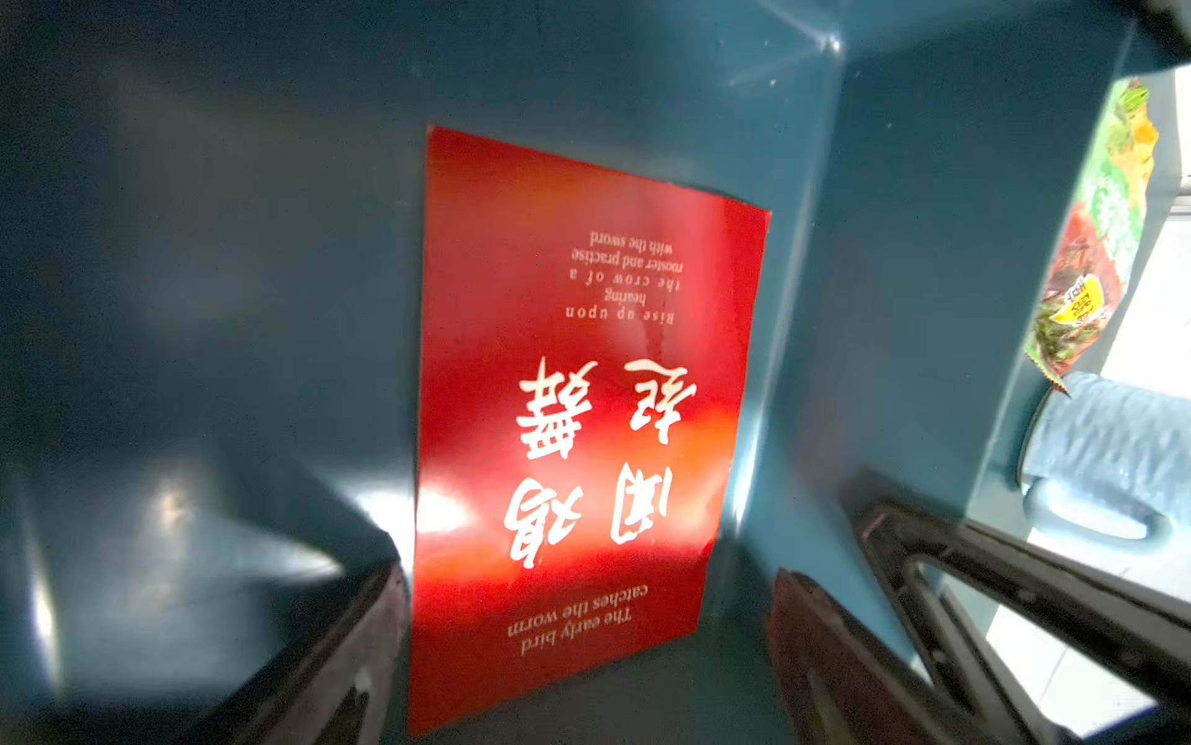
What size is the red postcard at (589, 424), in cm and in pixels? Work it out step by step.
True size ≈ 13.2 cm
Endpoints: (581, 669), (599, 167)
Size in pixels = √((599 − 581)² + (669 − 167)²) = 502 px
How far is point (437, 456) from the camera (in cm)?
9.1
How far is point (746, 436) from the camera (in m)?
0.141
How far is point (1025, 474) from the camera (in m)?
0.310
